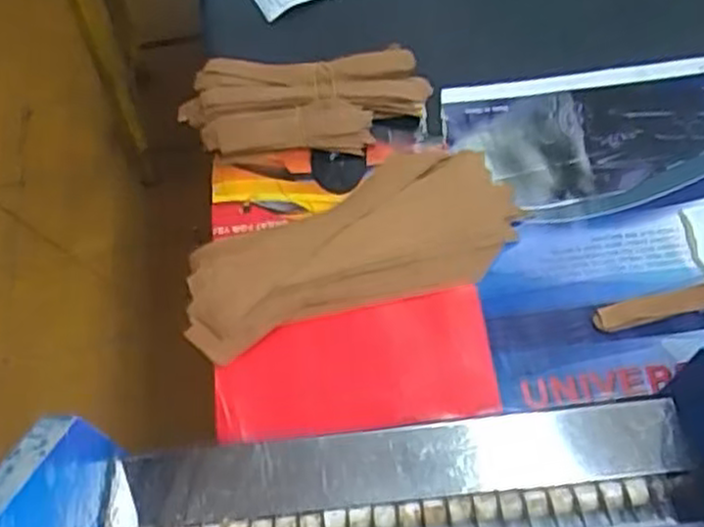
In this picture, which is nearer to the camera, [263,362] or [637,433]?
[637,433]

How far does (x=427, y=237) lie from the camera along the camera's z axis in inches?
23.00

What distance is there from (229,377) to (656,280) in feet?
1.072

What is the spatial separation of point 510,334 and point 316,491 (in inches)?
8.44

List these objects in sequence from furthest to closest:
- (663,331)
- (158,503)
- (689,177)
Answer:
(689,177)
(663,331)
(158,503)

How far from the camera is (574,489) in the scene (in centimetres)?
41.2

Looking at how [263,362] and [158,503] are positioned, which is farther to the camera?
[263,362]

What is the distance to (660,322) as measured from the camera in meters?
0.558

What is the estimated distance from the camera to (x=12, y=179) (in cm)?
162.4

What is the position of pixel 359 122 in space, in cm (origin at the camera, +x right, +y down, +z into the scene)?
(0.7, -11.9, 64.6)

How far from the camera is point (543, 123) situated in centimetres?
64.4

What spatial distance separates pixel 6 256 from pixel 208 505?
4.237 feet

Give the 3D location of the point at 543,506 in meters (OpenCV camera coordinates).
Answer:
(0.101, 0.129, 0.407)

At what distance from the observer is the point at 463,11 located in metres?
0.790

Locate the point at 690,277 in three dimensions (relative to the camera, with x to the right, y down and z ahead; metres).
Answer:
(0.252, 0.010, 0.570)

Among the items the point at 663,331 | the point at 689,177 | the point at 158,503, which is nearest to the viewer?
the point at 158,503

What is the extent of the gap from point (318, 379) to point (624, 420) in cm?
23.3

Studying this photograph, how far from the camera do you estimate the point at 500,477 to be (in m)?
0.419

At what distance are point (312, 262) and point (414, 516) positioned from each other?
0.712ft

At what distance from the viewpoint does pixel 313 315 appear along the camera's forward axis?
57.3cm

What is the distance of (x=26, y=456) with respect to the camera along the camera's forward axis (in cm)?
35.9

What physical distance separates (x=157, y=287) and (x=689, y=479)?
1204 millimetres
